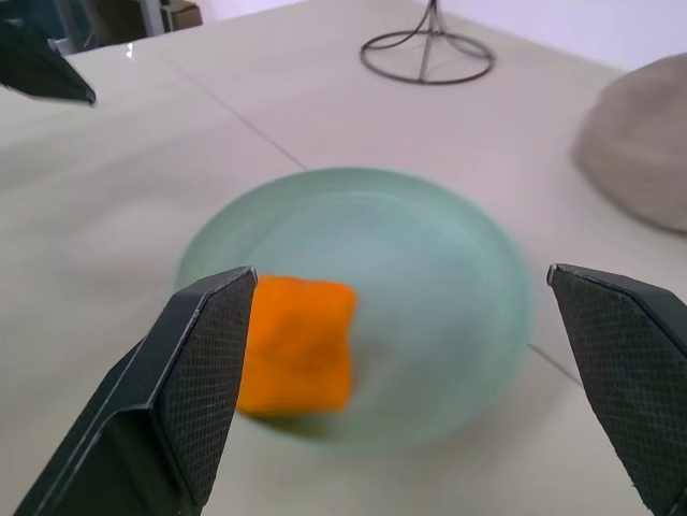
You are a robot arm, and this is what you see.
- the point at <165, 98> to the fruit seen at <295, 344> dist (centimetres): 38.2
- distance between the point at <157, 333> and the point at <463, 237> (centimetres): 24.8
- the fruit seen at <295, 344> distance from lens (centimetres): 20.1
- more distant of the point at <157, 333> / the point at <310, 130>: point at <310, 130>
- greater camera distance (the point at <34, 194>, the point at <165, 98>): point at <165, 98>
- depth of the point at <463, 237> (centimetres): 28.7
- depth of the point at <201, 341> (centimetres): 7.0
